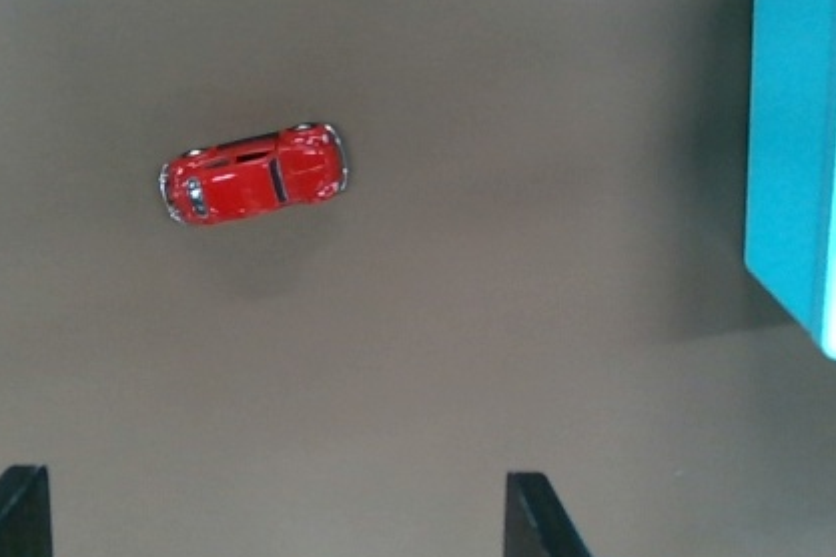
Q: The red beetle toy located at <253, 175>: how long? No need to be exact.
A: roughly 11cm
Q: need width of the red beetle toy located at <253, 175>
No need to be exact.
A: roughly 5cm
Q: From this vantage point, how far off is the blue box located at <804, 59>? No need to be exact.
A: roughly 41cm
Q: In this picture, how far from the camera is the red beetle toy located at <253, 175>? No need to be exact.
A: roughly 45cm
